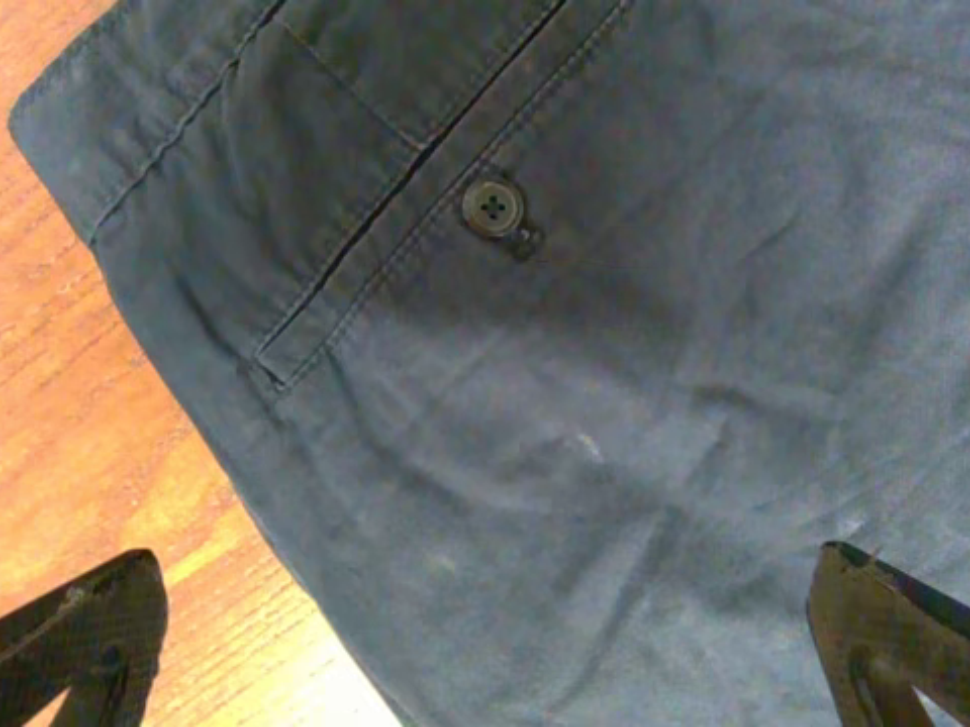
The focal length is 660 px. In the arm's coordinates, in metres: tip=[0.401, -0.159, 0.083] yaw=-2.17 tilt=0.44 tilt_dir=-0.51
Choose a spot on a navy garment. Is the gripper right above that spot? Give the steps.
Navy garment: pixel (552, 435)
Going straight down, the gripper lands at: (494, 501)
Offset right in the picture ≈ 0.015 m
Offset up in the picture ≈ 0.017 m
Picture right, in the arm's axes = (cos(yaw), sin(yaw)) = (cos(-2.17), sin(-2.17)) = (-0.564, -0.826)
Picture up, in the arm's axes = (-sin(yaw), cos(yaw)) = (0.826, -0.564)
Move = offset right * picture right + offset up * picture up = 0.015 * (-0.564, -0.826) + 0.017 * (0.826, -0.564) = (0.006, -0.022) m
Goal = tip + move = (0.401, -0.159) + (0.006, -0.022) = (0.407, -0.181) m
Distance to move = sqrt(0.006^2 + (-0.022)^2) = 0.023 m
Lined up (within 0.02 m)? 0.023 >= 0.02, so no
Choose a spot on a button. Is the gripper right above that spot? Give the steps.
Button: pixel (494, 198)
Going straight down, the gripper lands at: (494, 501)
Offset right in the picture ≈ 0.000 m
Offset up in the picture ≈ 0.076 m
Picture right, in the arm's axes = (cos(yaw), sin(yaw)) = (cos(-2.17), sin(-2.17)) = (-0.564, -0.826)
Picture up, in the arm's axes = (-sin(yaw), cos(yaw)) = (0.826, -0.564)
Move = offset right * picture right + offset up * picture up = 0.000 * (-0.564, -0.826) + 0.076 * (0.826, -0.564) = (0.063, -0.043) m
Goal = tip + move = (0.401, -0.159) + (0.063, -0.043) = (0.464, -0.202) m
Distance to move = sqrt(0.063^2 + (-0.043)^2) = 0.076 m
Lined up (within 0.02 m)? 0.076 >= 0.02, so no
